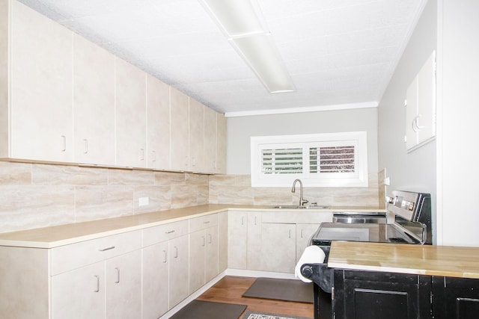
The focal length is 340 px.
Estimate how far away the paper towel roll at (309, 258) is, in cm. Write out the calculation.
Endpoints: (319, 246), (300, 280)
Real span ≈ 17.9 cm
Span in the image = √((319 − 300)² + (280 − 246)²) = 39 px
Depth = focal length × real span / span in the image = 340 × 17.9 / 39 = 156.1 cm
